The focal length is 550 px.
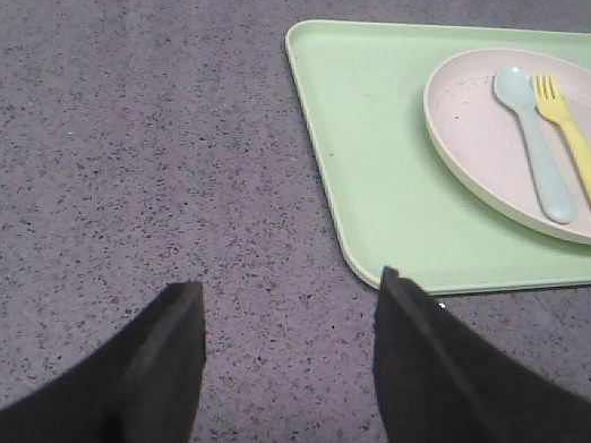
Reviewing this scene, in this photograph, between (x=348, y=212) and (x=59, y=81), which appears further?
(x=59, y=81)

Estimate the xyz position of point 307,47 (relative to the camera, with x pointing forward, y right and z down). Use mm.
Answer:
(460, 10, -147)

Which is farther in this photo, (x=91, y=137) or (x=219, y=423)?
(x=91, y=137)

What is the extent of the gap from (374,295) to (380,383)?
20.6cm

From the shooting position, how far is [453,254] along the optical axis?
1.148ft

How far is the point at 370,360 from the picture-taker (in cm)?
29.7

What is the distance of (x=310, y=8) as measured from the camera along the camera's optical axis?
504 mm

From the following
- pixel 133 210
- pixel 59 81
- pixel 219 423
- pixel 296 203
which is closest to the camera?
pixel 219 423

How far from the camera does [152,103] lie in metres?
0.39

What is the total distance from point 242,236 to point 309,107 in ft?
0.43

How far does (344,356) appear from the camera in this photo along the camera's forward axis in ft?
0.97

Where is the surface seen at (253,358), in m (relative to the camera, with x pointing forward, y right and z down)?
(0.287, -0.022, 0.069)

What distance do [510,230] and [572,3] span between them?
1.223 feet

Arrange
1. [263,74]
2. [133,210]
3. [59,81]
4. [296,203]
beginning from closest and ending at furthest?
[133,210] < [296,203] < [59,81] < [263,74]

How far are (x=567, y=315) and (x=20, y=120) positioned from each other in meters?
0.36

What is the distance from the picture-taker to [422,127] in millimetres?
420

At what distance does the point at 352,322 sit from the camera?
30.9cm

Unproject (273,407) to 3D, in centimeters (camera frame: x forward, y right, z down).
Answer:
(27.4, -1.1, 8.9)

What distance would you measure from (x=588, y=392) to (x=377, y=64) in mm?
285

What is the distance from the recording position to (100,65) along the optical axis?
1.326ft

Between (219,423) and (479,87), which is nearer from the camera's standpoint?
(219,423)

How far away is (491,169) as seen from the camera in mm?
399

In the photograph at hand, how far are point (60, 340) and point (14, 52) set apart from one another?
0.23 meters
